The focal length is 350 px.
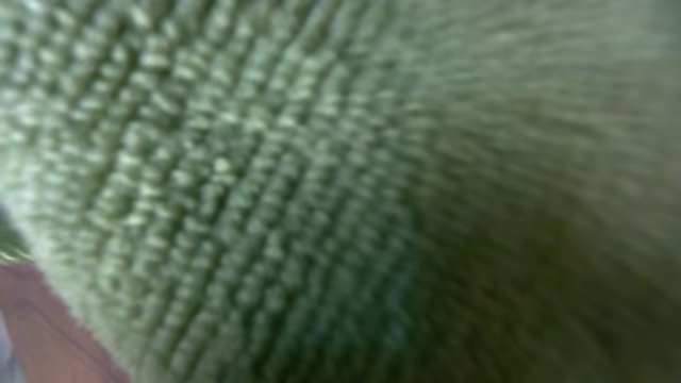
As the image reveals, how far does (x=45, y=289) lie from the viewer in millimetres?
343

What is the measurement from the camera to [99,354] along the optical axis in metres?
0.274

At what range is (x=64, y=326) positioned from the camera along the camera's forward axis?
0.329m

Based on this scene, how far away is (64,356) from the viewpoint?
1.182 feet

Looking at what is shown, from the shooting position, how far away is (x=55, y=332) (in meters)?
0.360

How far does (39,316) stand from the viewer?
39.4cm

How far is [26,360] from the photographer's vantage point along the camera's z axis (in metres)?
0.532
